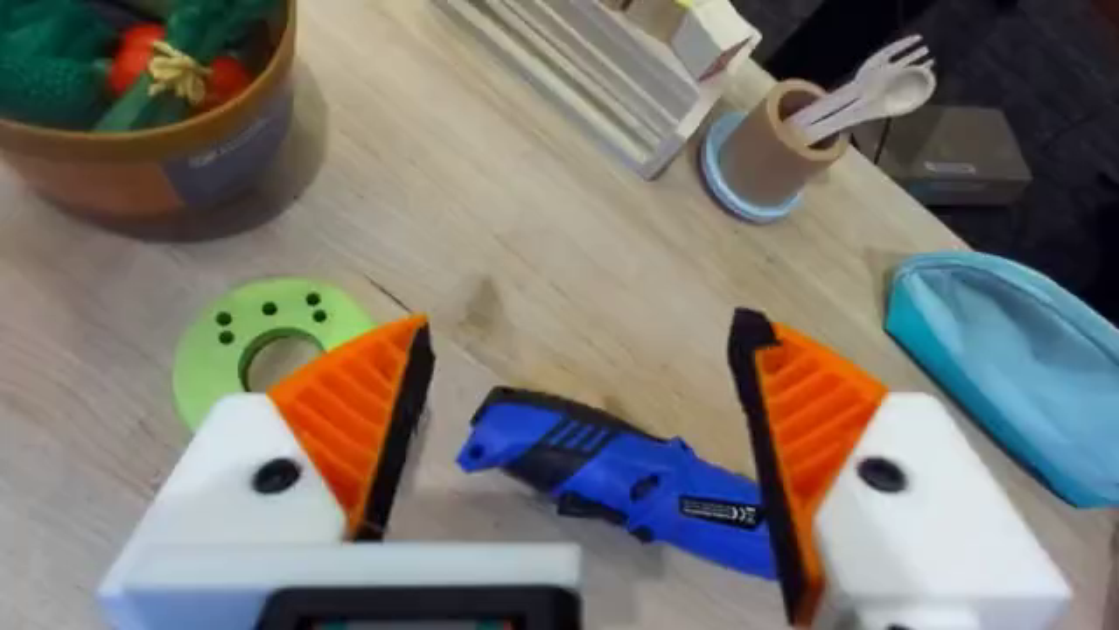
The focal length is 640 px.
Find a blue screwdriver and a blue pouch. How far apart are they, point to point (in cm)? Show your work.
Blue screwdriver: at (621, 482), depth ≈ 30.7 cm
Blue pouch: at (997, 333), depth ≈ 40.9 cm
Gap across the image ≈ 25.8 cm
Depth gap = 40.9 - 30.7 = 10.2 cm
Total distance = sqrt(gap across the image^2 + depth gap^2) = sqrt(25.8^2 + 10.2^2) = 27.7 cm
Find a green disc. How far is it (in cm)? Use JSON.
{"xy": [264, 342], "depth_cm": 29.6}
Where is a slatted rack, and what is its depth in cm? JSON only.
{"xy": [577, 62], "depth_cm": 39.3}
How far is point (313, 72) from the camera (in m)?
0.355
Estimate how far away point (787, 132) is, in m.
0.373
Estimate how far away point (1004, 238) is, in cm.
189.2
